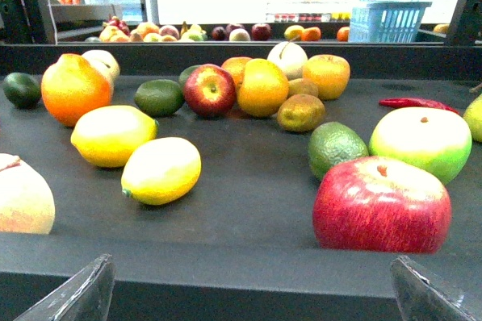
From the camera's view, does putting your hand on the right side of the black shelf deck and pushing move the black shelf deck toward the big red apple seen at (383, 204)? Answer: no
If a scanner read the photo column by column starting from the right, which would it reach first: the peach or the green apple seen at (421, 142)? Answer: the green apple
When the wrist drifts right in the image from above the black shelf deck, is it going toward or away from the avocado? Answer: toward
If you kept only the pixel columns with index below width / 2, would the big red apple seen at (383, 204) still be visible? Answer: no
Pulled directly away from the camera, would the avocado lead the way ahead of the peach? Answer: yes
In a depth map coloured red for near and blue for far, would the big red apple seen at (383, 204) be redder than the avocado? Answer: yes
